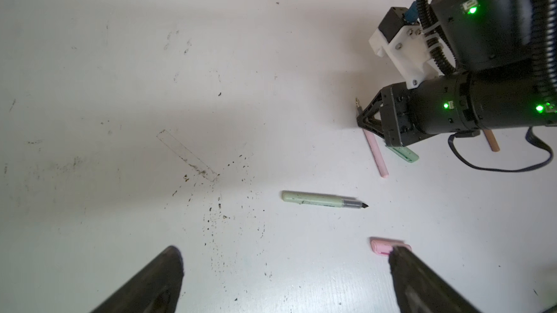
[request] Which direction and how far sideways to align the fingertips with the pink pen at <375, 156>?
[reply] 14 centimetres right
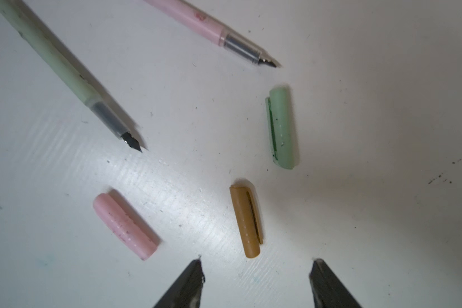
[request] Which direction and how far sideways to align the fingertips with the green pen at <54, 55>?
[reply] 13 centimetres left
